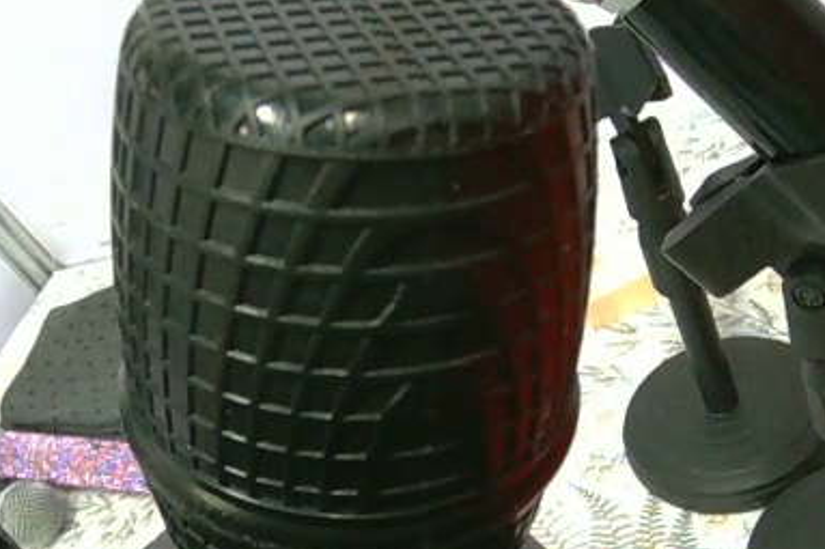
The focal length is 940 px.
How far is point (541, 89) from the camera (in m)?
0.070
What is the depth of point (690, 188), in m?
0.634
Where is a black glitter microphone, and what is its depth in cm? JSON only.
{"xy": [358, 138], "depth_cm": 6.5}
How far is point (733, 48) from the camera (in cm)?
23.5
